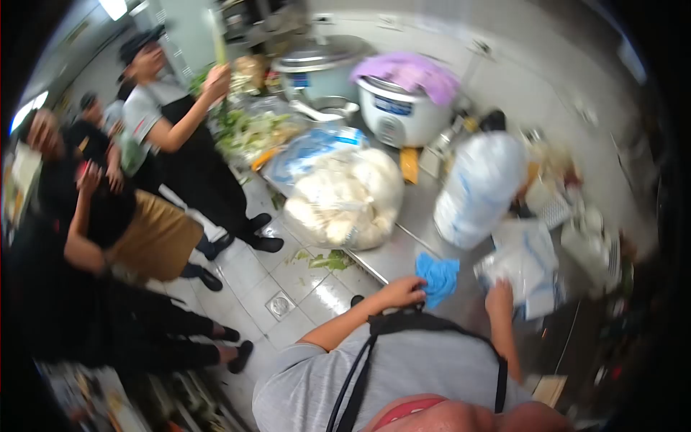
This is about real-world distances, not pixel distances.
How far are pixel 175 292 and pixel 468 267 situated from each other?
1802 millimetres

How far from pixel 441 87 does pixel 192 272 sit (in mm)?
1744

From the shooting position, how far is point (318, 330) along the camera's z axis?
0.40 m

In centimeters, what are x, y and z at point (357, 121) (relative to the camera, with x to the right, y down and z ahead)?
(7.1, -32.9, 73.9)

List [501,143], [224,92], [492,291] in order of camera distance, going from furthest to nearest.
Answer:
[224,92] > [492,291] > [501,143]

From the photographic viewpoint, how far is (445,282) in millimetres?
469

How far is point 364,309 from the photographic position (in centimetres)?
41.6

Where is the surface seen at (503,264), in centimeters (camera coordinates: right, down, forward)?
(43.2, 13.2, 44.6)

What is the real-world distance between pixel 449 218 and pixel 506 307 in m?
0.25

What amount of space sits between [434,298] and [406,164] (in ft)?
1.41

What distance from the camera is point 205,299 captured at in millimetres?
1280

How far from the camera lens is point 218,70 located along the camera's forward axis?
50.1 cm

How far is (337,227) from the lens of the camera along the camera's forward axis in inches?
19.80

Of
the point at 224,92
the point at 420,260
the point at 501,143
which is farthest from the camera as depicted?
the point at 224,92

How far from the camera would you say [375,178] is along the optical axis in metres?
0.51

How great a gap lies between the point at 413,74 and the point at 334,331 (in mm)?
678

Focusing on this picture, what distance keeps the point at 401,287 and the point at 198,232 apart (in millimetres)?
1137

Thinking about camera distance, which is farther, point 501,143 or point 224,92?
point 224,92

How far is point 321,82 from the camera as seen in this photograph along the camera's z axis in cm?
75.5

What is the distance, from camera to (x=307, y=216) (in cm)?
51.8

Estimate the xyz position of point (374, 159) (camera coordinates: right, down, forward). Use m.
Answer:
(0.094, -0.140, 0.550)

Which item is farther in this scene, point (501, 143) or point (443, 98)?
point (443, 98)
